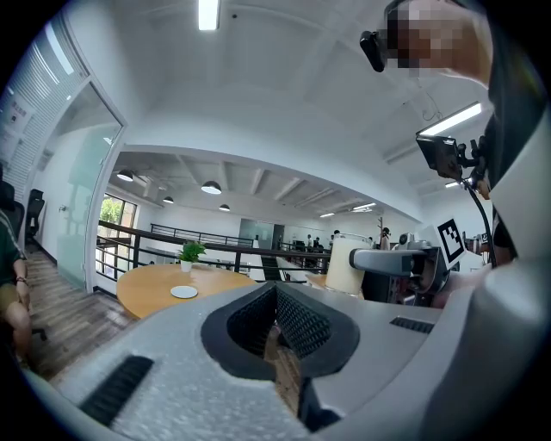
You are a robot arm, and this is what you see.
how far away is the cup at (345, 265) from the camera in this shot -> 16.0 cm
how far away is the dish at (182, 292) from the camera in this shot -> 60.5 cm
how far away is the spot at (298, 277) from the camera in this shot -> 487.2 cm
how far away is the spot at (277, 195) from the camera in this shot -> 703.4 cm
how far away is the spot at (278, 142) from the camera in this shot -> 185.4 cm
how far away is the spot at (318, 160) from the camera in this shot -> 202.5 cm
